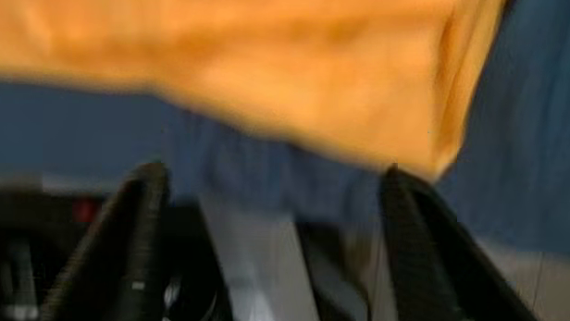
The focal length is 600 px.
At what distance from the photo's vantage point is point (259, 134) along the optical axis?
246 millimetres

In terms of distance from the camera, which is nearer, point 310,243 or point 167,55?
point 167,55

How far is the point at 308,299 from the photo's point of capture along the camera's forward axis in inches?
23.75

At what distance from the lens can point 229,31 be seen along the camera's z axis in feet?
0.656

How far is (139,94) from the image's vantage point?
25.6 centimetres

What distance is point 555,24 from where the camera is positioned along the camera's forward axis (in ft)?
0.636

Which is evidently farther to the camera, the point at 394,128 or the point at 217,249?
the point at 217,249

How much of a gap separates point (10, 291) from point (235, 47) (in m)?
0.673

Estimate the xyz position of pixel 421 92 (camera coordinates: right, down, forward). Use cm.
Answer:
(4.1, -2.0, 18.7)

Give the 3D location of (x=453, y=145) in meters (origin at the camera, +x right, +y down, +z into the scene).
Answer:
(0.054, -0.005, 0.202)

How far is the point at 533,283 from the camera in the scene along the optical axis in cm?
81.6

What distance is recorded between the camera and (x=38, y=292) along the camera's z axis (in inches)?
29.34

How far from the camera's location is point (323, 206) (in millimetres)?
263

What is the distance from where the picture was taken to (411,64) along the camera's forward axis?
0.186m

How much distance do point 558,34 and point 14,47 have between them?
195 mm

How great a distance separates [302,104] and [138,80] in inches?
2.80

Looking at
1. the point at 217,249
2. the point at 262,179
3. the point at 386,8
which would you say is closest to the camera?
the point at 386,8

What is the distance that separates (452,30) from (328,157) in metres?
0.077

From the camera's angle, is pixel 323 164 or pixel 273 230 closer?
pixel 323 164

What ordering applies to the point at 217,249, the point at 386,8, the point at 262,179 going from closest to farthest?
1. the point at 386,8
2. the point at 262,179
3. the point at 217,249

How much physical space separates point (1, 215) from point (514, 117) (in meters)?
0.636

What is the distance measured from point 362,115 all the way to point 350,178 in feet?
0.203

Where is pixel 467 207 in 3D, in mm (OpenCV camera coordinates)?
(72, 19, 247)
